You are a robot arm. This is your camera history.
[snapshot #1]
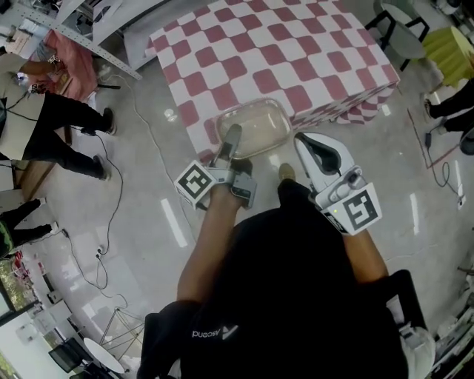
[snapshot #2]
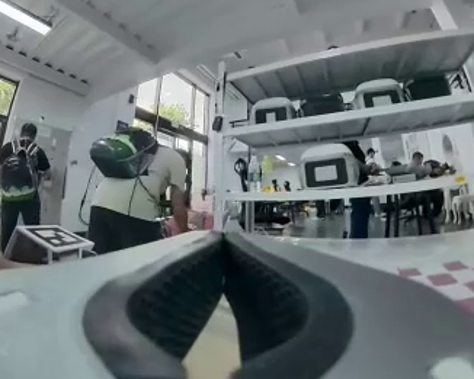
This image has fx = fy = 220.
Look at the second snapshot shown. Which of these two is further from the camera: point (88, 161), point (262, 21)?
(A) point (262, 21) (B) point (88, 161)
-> (B)
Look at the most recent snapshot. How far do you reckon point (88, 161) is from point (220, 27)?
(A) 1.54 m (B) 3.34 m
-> (B)
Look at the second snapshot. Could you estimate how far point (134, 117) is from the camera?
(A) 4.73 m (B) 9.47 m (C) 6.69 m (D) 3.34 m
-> (A)
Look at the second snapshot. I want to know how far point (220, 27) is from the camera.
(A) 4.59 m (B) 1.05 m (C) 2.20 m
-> (C)
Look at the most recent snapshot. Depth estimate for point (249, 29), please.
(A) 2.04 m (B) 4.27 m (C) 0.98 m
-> (A)
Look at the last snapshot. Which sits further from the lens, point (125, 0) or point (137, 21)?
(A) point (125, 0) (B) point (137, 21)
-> (B)
